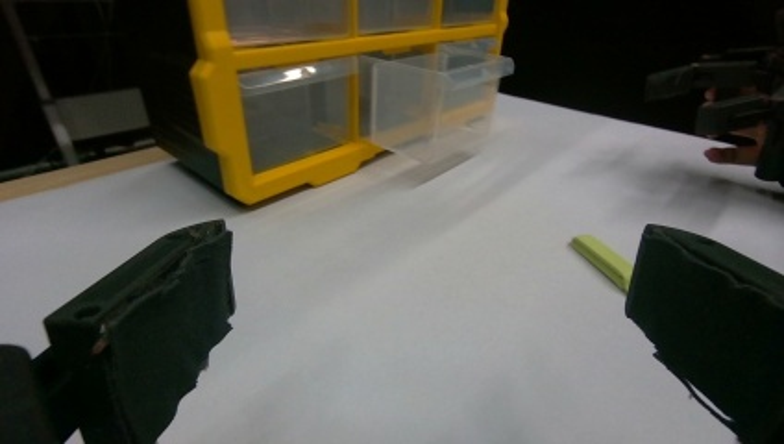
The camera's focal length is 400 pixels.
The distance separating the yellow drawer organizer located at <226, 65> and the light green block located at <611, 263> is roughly 28.8 centimeters.
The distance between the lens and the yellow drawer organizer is 26.7 centimeters.
